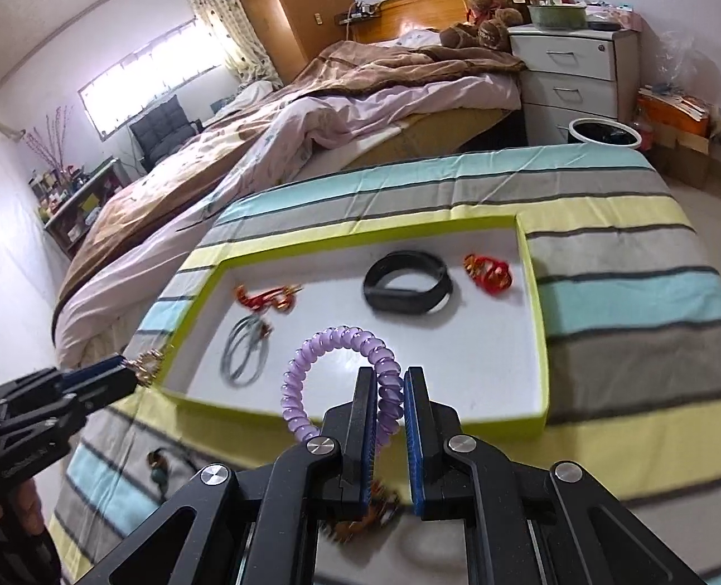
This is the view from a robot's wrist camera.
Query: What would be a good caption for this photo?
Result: A gripper holds a coiled hair tie over a shallow tray of small accessories in a bedroom.
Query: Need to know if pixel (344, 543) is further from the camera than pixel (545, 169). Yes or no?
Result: no
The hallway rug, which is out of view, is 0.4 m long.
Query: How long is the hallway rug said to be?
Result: The hallway rug is said to be 0.4 m long.
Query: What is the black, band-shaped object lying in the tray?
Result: It looks like a black wristband, such as a fitness tracker.
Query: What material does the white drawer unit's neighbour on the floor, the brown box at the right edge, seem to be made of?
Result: It seems to be made of cardboard.
